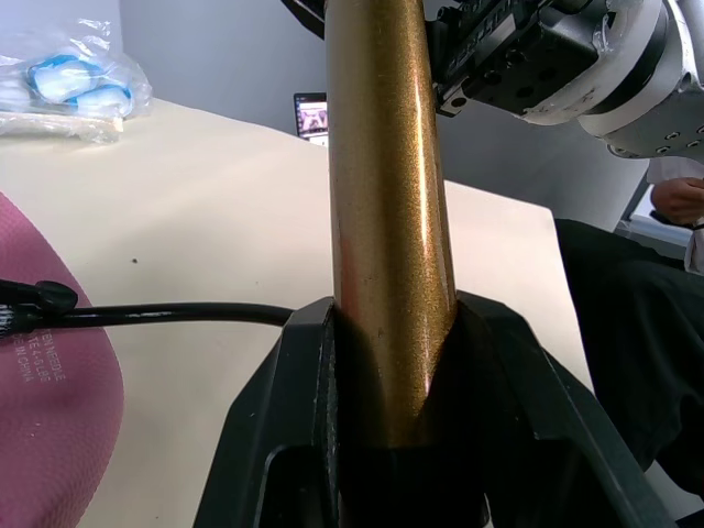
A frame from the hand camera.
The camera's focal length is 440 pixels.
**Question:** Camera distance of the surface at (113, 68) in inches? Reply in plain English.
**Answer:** It's roughly 24 inches from the lens.

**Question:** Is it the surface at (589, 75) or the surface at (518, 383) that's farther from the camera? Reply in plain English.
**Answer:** I think the surface at (589, 75).

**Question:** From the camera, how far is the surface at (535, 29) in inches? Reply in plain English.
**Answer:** Its depth is about 5 inches.

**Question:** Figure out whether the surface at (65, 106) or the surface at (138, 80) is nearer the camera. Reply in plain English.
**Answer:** That's the surface at (65, 106).

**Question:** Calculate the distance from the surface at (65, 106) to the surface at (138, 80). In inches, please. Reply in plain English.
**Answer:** Somewhere around 6 inches.

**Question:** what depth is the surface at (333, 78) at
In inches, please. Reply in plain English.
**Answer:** Its depth is about 4 inches.

